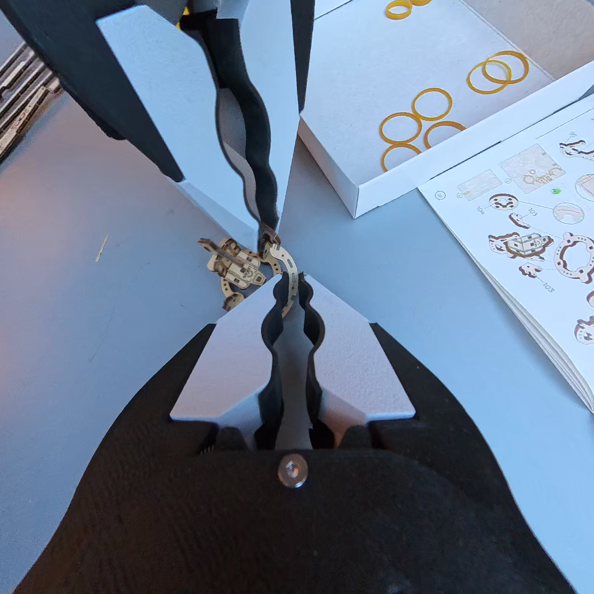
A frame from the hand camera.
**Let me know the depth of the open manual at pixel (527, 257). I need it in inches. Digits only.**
5.6

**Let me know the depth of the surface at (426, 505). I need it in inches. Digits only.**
1.8

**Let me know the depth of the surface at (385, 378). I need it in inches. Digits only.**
2.9

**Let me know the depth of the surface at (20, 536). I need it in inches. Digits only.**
6.0

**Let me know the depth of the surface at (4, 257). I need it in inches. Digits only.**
8.1

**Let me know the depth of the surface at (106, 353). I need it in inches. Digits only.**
6.8

